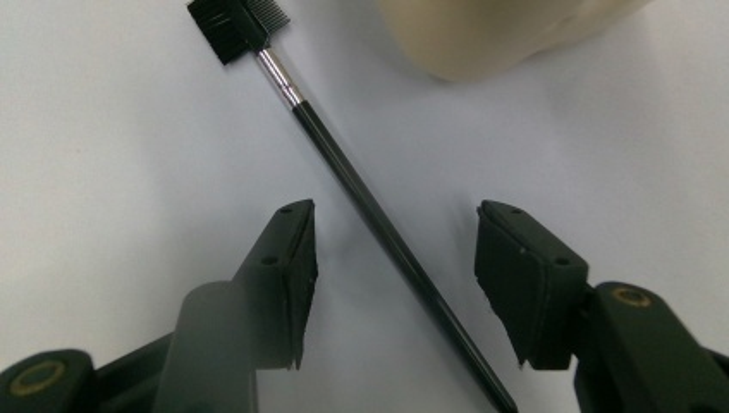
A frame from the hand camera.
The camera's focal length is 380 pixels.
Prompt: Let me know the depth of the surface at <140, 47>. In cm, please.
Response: That's 11.9 cm.

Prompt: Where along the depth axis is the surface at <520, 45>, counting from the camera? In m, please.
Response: 0.090 m or so.

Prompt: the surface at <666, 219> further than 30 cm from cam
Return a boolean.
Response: False

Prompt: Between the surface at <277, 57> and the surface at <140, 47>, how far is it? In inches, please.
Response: 1.8 in or so.

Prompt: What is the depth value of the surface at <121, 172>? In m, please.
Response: I'd estimate 0.118 m.

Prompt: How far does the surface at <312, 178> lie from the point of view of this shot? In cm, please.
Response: Approximately 11.7 cm.

